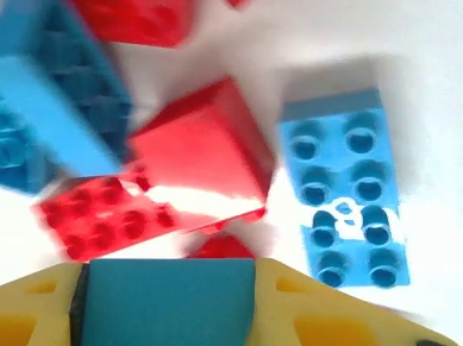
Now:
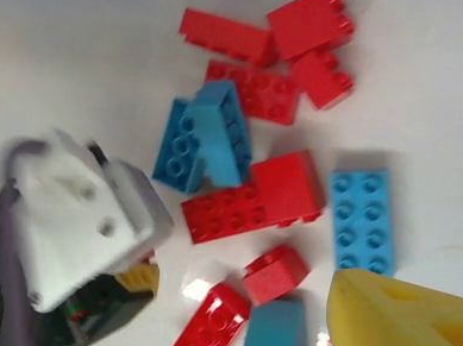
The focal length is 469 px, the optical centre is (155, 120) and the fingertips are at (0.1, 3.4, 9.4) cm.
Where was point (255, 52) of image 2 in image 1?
out of view
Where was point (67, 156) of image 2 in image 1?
out of view
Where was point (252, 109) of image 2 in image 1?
[112, 25]
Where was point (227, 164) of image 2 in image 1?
[83, 144]
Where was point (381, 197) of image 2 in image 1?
[382, 155]
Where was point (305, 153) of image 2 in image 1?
[225, 86]
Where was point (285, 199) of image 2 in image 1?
[205, 183]
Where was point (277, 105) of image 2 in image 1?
[157, 8]
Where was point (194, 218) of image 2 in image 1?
[62, 228]
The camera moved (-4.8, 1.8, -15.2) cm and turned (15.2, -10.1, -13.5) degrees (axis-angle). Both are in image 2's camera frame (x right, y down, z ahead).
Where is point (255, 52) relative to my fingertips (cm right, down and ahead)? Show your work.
Same point in image 1: out of view, so can't triangulate
Depth by eye ≈ 29.5 cm
Right of the camera = (x - centre x) * depth / focal length = (255 - 155) * 29.5 / 469 = 6.3 cm
Down from the camera = (y - centre y) * depth / focal length = (52 - 120) * 29.5 / 469 = -4.3 cm
Offset = (right, down, depth) - fingertips = (6.3, -4.3, 29.5) - (0.1, 3.4, 9.4) = (6.2, -7.7, 20.1) cm
Between the fingers? no
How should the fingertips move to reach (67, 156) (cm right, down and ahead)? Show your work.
Same point in image 1: out of view, so can't triangulate
Depth by eye ≈ 21.5 cm
Right of the camera = (x - centre x) * depth / focal length = (67 - 155) * 21.5 / 469 = -4.0 cm
Down from the camera = (y - centre y) * depth / focal length = (156 - 120) * 21.5 / 469 = 1.7 cm
Offset = (right, down, depth) - fingertips = (-4.0, 1.7, 21.5) - (0.1, 3.4, 9.4) = (-4.1, -1.7, 12.1) cm
Between the fingers? no
